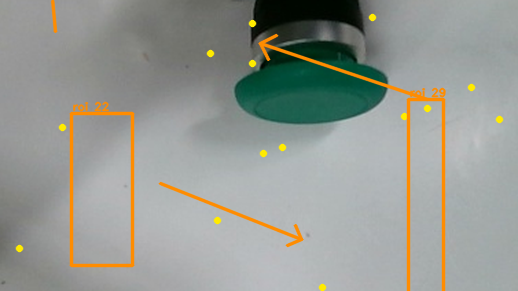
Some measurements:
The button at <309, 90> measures 4.1 cm across.
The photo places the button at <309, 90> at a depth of 14.1 cm.
